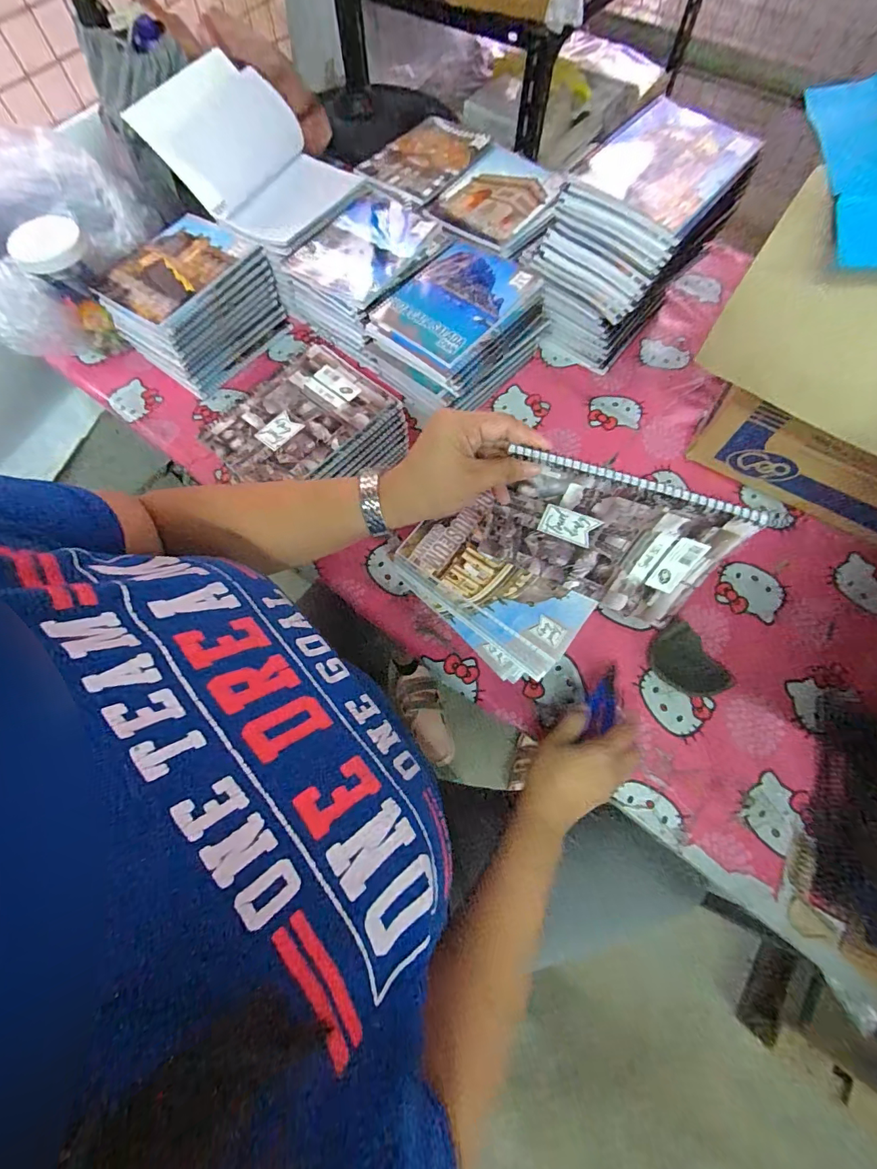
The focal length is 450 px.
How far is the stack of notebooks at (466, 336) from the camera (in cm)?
67.0
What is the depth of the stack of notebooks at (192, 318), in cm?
71.2
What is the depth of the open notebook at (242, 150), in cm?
70.4
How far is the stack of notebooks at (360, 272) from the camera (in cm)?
71.9
